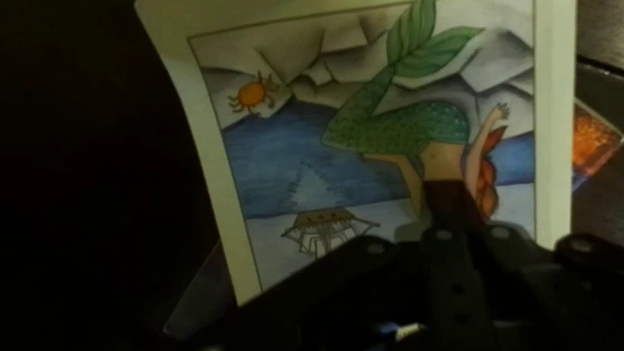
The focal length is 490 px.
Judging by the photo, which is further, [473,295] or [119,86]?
[119,86]

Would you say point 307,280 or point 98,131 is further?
point 98,131

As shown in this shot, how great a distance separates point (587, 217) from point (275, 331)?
6.84 inches

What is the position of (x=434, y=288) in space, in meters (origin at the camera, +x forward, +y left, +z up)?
(0.097, -0.024, -0.023)

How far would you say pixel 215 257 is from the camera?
9.87 inches

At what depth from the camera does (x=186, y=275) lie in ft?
0.85

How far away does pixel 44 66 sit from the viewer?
0.23 m

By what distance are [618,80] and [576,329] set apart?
5.63 inches

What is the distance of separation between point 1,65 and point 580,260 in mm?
243

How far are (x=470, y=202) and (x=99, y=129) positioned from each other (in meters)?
0.17

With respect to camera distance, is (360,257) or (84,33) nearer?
(360,257)

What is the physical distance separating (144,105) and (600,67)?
193mm

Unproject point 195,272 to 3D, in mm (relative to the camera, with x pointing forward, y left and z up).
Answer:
(257, 58, -48)

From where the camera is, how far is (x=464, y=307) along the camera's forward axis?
0.09 meters

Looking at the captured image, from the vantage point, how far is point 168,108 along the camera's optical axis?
0.22 m

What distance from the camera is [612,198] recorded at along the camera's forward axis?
0.20m

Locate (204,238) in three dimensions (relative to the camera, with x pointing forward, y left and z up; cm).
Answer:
(24.8, 5.2, -3.1)

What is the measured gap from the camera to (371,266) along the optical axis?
4.46 inches

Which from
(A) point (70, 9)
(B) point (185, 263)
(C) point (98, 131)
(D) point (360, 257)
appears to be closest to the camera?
(D) point (360, 257)

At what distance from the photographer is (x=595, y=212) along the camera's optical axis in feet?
0.69

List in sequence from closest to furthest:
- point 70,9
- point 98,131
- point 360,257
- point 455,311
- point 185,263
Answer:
point 455,311 → point 360,257 → point 70,9 → point 98,131 → point 185,263

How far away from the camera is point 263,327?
3.77 inches

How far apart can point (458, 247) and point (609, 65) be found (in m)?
0.12
